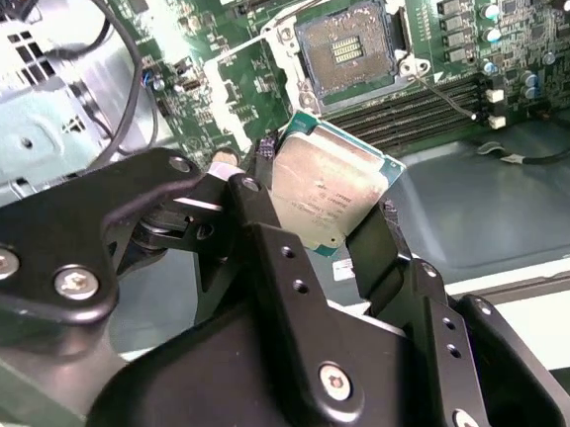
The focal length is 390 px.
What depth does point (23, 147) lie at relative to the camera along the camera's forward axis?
0.736 ft

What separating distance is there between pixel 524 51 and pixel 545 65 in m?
0.02

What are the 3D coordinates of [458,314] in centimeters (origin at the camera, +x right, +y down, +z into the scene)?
(4.6, 2.7, 10.4)

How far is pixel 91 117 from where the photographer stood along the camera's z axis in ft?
0.99

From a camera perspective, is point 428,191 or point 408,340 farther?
point 428,191

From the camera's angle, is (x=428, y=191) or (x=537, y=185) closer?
(x=537, y=185)

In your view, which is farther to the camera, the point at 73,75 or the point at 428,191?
the point at 73,75

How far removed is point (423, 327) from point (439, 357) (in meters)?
0.01

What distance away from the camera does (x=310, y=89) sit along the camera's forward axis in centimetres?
27.6

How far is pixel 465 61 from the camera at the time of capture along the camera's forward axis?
0.863ft

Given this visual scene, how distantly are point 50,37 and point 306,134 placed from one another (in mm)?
244

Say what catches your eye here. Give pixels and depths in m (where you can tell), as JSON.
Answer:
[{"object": "thin wire lever", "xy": [453, 103]}, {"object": "cpu", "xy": [327, 192], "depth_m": 0.148}]

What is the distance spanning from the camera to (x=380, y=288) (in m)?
0.13

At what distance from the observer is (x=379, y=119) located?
287 mm

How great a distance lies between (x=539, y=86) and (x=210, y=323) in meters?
0.30

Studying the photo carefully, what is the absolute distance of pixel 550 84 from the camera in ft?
0.88

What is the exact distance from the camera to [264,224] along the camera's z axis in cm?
9.6

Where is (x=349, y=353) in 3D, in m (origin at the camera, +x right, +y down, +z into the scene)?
(0.012, 0.025, 0.071)
